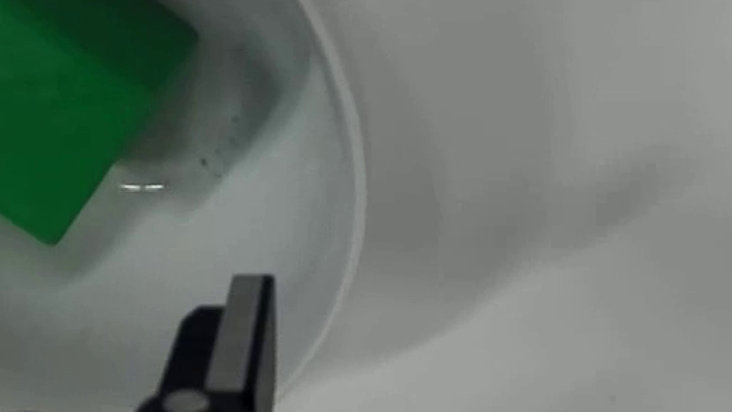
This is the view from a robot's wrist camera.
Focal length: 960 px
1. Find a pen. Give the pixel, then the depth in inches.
This image doesn't seem to have a pen in it.
